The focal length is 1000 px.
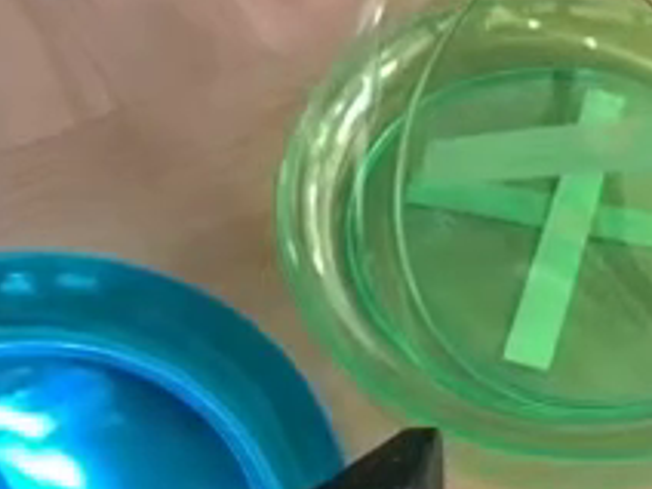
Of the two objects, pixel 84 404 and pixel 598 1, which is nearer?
pixel 84 404

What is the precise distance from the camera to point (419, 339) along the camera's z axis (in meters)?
0.255

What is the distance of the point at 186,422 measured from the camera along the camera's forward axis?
0.247m

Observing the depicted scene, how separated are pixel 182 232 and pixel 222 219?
11 mm

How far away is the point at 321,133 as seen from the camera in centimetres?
28.2

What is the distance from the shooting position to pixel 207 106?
310 mm

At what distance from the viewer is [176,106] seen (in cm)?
31.1

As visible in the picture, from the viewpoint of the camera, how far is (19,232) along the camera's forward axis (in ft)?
0.941

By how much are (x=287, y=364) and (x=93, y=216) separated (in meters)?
0.079

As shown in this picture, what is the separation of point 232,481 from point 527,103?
139mm

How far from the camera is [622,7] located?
0.973ft

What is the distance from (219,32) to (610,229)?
18.3cm

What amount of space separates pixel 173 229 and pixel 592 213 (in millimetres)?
113

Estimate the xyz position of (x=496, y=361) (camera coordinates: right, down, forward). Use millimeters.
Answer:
(43, 29, 250)

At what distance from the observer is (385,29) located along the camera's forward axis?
1.017ft

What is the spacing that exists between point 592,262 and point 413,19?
0.092 metres

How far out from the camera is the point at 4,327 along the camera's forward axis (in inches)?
10.34

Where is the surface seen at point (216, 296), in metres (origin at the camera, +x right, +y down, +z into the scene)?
(-0.026, 0.014, 0.269)

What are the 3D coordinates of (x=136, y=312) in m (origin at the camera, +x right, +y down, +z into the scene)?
(-0.043, 0.017, 0.259)
